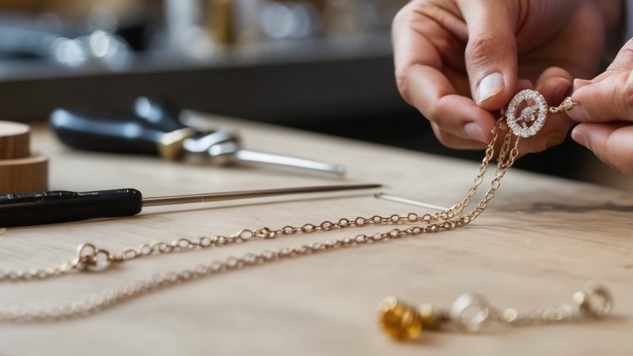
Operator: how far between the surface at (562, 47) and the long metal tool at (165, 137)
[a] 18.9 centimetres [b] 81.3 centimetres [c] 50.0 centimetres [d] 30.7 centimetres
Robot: [a]
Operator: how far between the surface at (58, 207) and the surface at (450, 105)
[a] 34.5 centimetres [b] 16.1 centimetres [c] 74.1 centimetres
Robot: [b]
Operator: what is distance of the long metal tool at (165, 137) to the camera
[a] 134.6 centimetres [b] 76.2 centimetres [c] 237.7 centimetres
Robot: [b]
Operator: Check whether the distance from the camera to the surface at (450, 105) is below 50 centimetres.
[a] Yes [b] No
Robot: [b]
